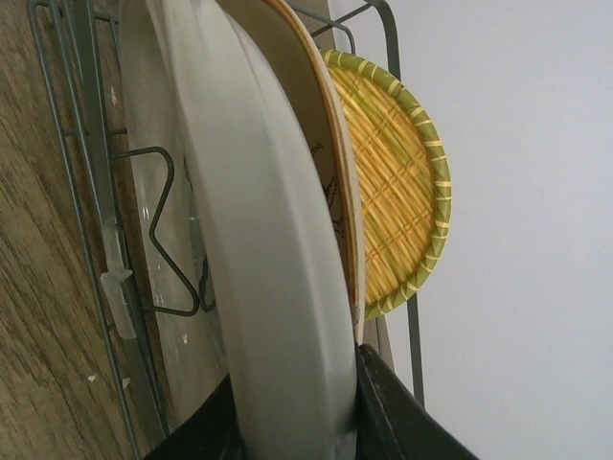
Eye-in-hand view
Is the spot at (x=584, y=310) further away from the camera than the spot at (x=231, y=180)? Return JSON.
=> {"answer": true}
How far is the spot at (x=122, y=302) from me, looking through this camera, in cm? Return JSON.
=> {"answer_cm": 12.9}
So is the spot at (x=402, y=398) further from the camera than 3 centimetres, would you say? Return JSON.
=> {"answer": true}
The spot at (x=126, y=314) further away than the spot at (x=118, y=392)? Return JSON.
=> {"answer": false}
